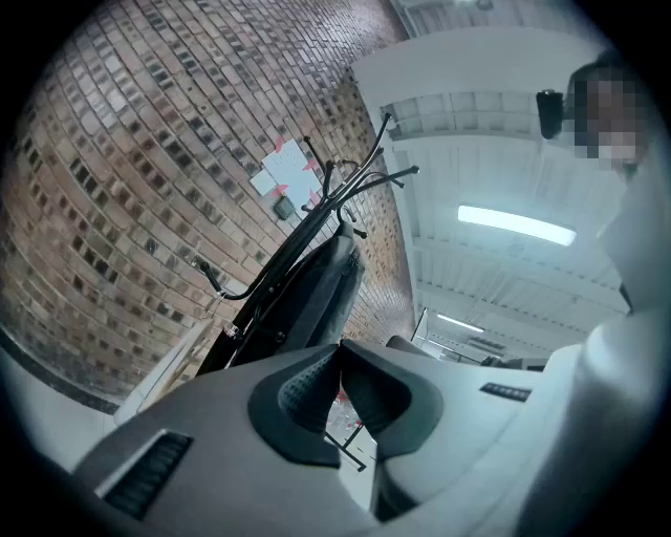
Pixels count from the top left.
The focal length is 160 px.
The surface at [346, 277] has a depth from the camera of 28 centimetres.
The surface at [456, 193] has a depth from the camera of 141 centimetres.
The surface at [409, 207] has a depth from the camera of 193 centimetres.
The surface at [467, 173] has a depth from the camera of 117 centimetres.
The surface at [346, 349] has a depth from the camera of 9 centimetres.
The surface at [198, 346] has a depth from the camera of 53 centimetres.
